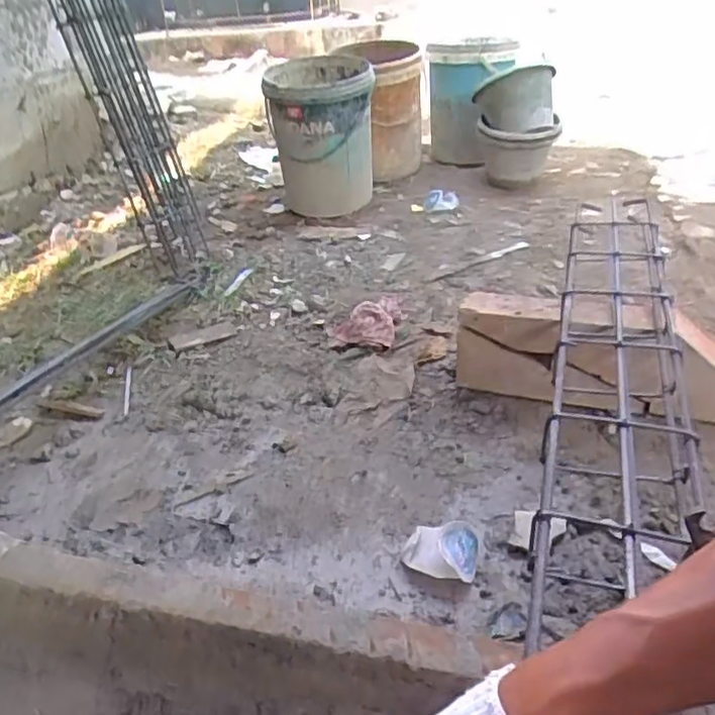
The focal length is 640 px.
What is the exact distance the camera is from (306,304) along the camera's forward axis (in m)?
1.312

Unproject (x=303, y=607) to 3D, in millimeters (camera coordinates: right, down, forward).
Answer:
(-51, 237, 603)

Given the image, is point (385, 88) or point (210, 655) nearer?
point (210, 655)

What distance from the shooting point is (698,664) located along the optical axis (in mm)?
283

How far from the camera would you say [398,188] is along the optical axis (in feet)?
6.026

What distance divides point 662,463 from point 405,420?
37.5 centimetres

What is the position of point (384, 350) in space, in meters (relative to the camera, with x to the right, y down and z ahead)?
(0.048, -0.012, 1.151)

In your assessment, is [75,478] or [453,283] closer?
[75,478]

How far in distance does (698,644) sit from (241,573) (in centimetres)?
59.9

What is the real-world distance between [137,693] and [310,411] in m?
0.486

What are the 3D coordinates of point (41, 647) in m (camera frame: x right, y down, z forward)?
(-0.344, 0.316, 0.693)

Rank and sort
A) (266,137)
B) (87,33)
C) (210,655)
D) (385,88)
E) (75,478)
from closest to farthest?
(210,655) < (75,478) < (87,33) < (385,88) < (266,137)

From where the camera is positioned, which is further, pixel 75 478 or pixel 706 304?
pixel 706 304

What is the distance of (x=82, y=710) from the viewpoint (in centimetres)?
67.2

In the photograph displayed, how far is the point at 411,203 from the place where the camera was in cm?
173.1

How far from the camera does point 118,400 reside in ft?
3.553

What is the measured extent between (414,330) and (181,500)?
540mm

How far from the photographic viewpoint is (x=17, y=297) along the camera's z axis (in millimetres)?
1444

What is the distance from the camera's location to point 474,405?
1009 mm

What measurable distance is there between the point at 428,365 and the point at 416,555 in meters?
0.420

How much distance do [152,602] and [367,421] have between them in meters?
0.475

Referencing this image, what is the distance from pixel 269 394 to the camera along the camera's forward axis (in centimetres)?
108.0

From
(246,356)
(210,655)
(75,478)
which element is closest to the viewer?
(210,655)
